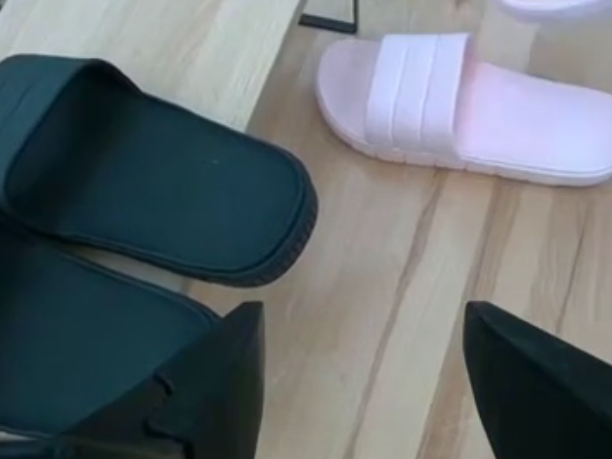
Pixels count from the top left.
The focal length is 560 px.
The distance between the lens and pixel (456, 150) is 42.4 centimetres.
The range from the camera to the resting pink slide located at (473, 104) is 42.8 centimetres.
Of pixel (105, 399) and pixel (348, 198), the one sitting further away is pixel (348, 198).
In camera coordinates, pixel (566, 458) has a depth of 7.1 centimetres.
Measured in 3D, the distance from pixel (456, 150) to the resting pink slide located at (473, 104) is 4.0 centimetres.
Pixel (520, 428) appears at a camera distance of 8.3 centimetres.
